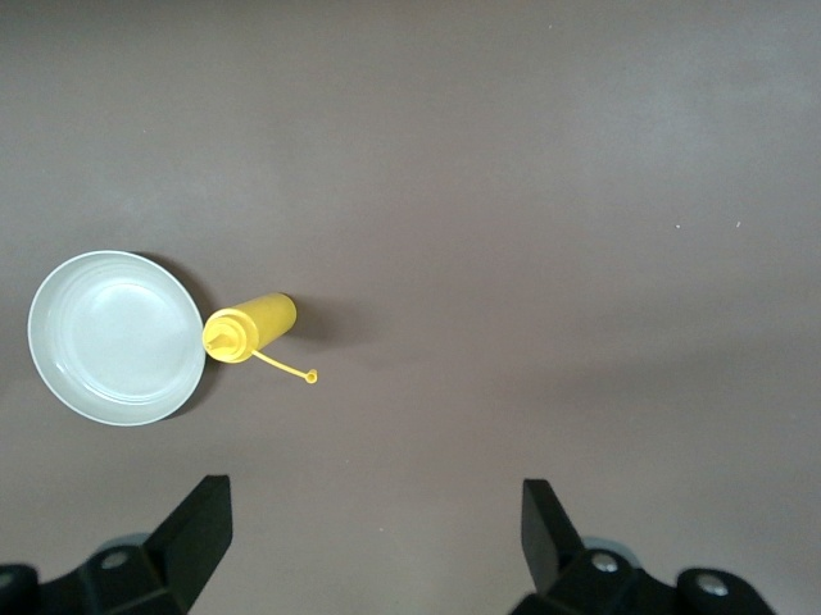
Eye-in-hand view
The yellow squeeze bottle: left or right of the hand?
Left
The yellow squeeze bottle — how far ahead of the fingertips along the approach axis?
Roughly 10.2in
